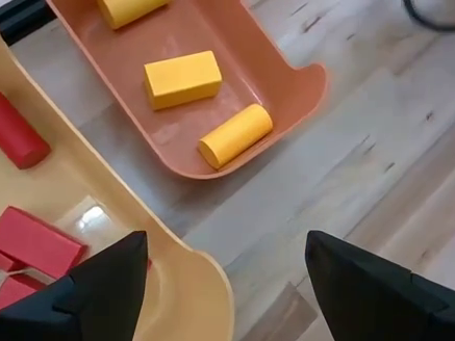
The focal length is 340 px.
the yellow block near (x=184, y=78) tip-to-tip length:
6 centimetres
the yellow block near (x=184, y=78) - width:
4 centimetres
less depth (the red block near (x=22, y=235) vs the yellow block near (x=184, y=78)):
the red block
